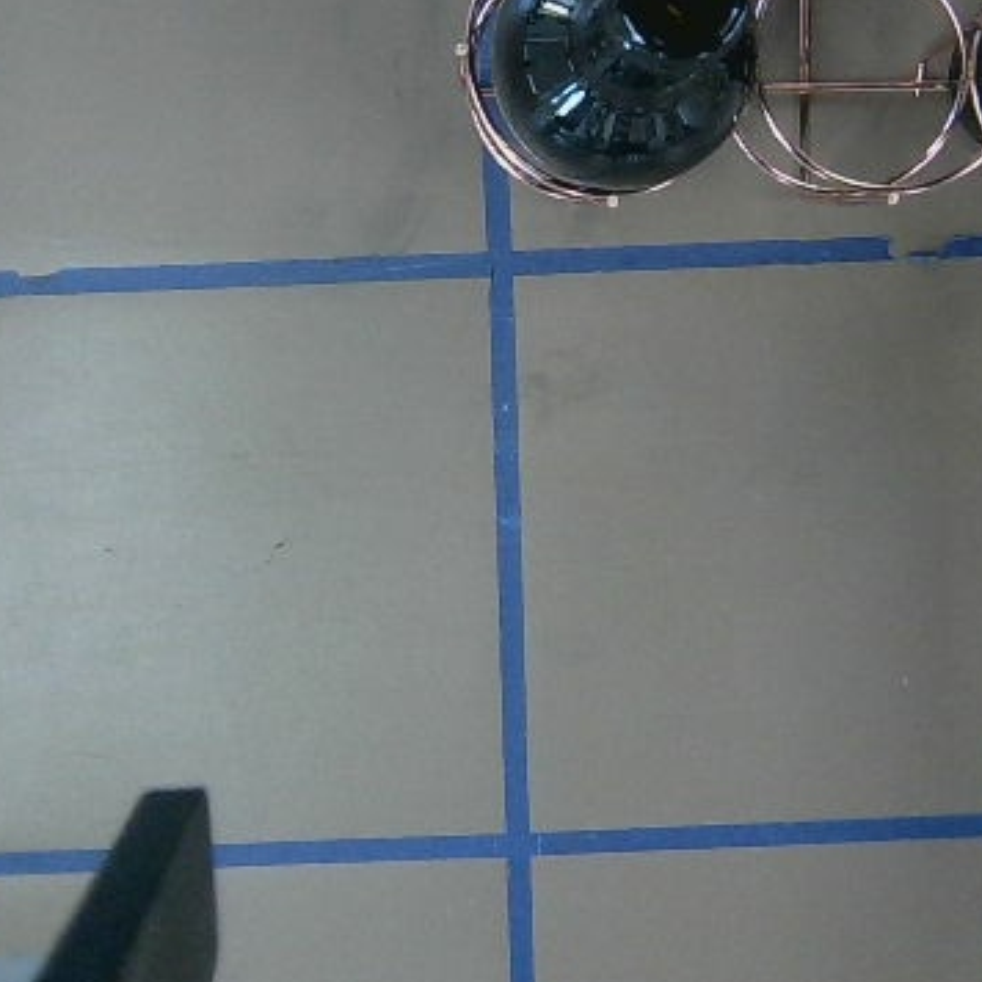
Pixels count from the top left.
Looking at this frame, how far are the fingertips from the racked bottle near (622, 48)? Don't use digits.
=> fifteen centimetres
